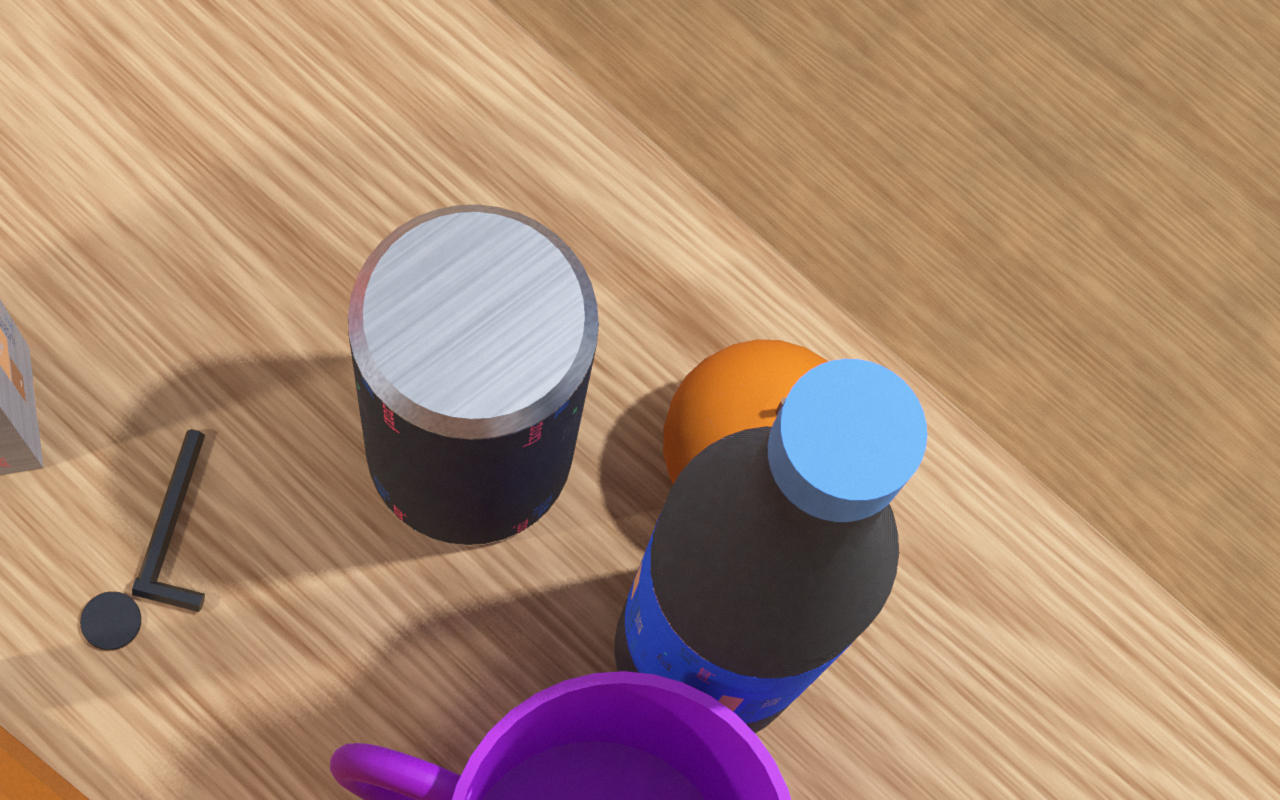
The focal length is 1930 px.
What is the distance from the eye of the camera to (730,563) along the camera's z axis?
17.57 inches

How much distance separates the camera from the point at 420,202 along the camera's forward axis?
2.119 ft

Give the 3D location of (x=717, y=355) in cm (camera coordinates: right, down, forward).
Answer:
(2.4, -1.4, 59.2)

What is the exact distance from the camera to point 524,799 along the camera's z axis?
58.3cm

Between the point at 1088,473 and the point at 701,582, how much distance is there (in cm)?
90.4

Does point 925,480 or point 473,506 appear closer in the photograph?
point 473,506

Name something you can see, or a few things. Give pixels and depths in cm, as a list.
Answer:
- bottle (777, 544): 42.7 cm
- coin (110, 621): 59.1 cm

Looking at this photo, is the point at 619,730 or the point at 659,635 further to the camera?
the point at 619,730

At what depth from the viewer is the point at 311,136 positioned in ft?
2.13

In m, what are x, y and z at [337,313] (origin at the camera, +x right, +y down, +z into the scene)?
(-0.099, -0.028, 0.631)

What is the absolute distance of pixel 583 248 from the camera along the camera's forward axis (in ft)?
2.12

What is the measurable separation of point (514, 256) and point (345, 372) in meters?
0.13

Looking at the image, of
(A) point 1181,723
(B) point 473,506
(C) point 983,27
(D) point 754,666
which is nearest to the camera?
(D) point 754,666

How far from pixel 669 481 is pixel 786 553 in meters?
0.20

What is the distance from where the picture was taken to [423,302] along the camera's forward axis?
0.51m

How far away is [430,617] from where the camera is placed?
60.2 centimetres

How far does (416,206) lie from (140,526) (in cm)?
13.9

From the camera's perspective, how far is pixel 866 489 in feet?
1.26
